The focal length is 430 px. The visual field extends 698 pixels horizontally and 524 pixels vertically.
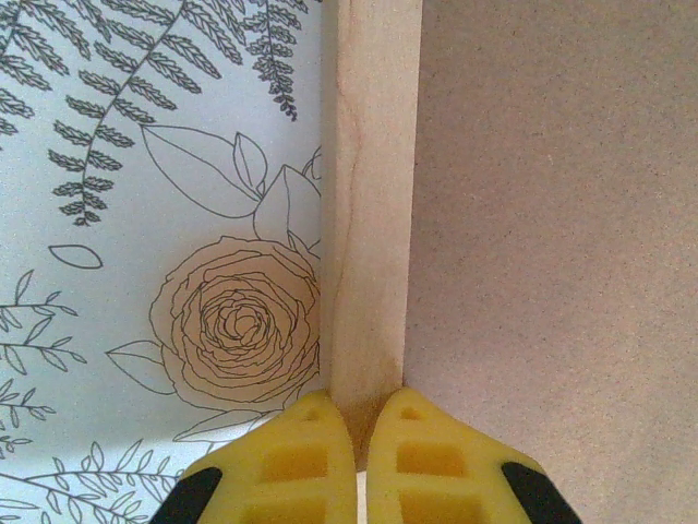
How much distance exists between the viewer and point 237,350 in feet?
0.309

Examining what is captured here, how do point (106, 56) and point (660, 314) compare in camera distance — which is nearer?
point (106, 56)

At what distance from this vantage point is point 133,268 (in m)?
0.085

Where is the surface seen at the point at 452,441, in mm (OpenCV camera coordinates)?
(16, 30, 70)

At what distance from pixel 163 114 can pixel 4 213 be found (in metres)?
0.034

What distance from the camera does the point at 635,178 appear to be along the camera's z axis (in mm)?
104

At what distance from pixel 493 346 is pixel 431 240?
33mm

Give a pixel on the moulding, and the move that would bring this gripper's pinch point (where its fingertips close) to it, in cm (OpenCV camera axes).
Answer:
(371, 197), offset (0.2, -4.7, -1.0)

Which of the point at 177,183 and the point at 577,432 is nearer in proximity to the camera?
the point at 177,183

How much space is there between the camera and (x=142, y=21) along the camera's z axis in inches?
2.99

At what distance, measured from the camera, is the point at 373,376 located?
0.295 feet

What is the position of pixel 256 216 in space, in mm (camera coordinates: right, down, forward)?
(-20, -10, 89)

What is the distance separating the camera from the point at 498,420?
11.0cm

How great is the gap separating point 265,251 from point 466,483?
5.7 cm

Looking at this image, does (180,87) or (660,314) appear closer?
(180,87)

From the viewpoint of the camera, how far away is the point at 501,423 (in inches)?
4.36

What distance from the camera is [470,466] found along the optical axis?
0.207 feet

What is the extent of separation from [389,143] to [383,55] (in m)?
0.016
